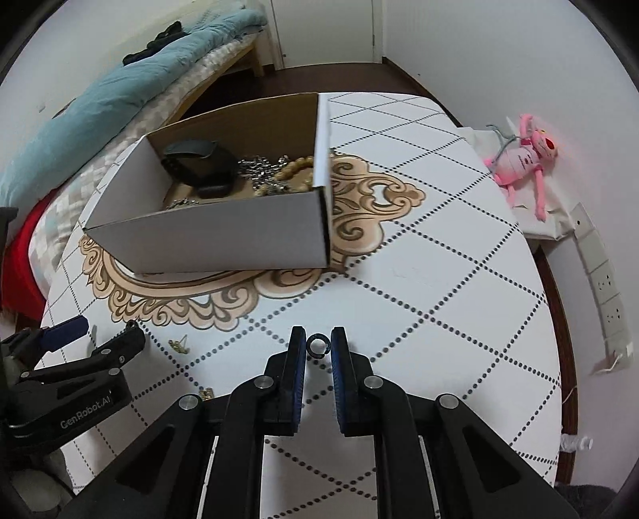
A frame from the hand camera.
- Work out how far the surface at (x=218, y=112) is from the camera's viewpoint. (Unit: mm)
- Approximately 165 millimeters.
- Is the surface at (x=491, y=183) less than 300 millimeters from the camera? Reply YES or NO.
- YES.
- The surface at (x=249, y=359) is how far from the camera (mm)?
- Approximately 140 millimeters.
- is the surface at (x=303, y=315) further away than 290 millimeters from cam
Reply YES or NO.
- NO.
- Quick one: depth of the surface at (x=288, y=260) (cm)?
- Approximately 15.5 centimeters.
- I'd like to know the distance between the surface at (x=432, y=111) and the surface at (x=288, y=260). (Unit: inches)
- Approximately 11.8 inches.
